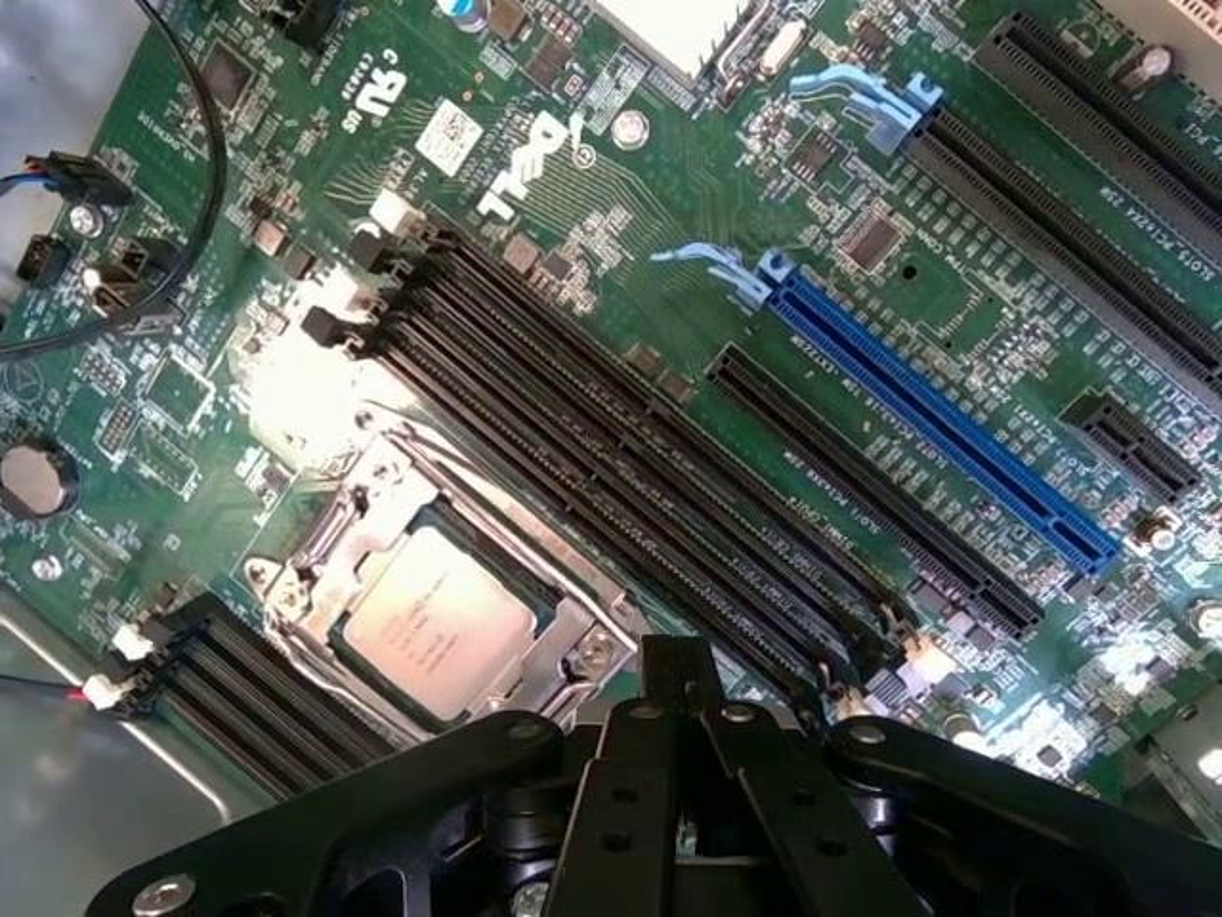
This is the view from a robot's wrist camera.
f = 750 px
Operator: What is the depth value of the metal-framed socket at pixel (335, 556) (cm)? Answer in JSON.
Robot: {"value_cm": 19.4}
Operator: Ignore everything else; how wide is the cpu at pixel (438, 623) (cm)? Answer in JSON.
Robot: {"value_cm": 3.8}
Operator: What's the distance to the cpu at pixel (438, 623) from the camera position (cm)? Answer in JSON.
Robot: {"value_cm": 19.0}
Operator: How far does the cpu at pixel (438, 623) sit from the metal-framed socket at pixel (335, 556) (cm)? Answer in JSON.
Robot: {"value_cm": 3.2}
